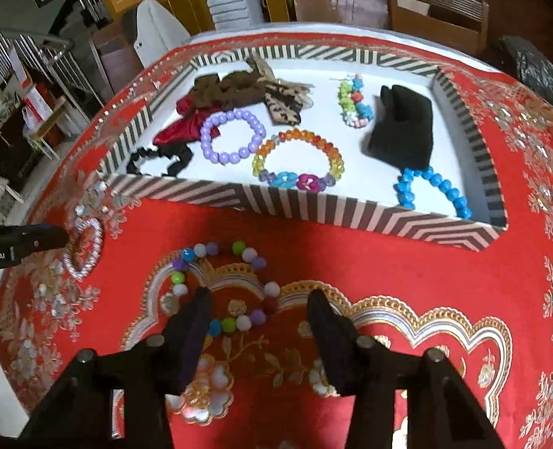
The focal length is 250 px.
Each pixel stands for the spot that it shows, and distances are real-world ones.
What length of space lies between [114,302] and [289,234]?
146 mm

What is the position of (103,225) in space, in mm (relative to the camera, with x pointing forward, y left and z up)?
(193, 166, 0)

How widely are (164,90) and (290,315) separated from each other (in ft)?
0.918

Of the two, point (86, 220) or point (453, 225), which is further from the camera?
point (86, 220)

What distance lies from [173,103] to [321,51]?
195 millimetres

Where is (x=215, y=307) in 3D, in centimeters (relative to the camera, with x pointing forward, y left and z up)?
(14.6, 3.9, -5.3)

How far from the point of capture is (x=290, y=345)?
0.129 m

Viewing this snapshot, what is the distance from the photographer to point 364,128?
0.666ft

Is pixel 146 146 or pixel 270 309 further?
pixel 146 146

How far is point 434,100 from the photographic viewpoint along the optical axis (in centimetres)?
22.0

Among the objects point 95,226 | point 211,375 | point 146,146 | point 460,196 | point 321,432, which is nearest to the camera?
point 321,432

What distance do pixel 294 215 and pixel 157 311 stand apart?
0.116 metres

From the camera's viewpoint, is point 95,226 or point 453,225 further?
point 95,226

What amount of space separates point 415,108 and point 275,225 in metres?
0.153

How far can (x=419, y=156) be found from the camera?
152 mm

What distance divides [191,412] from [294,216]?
14.6 centimetres

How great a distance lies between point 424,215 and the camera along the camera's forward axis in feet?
0.395

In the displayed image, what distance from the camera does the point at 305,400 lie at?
112 millimetres

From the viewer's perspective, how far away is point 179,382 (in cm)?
5.9

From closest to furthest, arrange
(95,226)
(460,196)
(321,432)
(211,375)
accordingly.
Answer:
(321,432)
(211,375)
(460,196)
(95,226)

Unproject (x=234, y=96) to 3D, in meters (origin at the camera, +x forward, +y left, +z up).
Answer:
(0.224, 0.041, 0.132)

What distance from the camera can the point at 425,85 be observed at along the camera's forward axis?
0.758 ft

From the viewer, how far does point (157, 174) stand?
0.207 metres
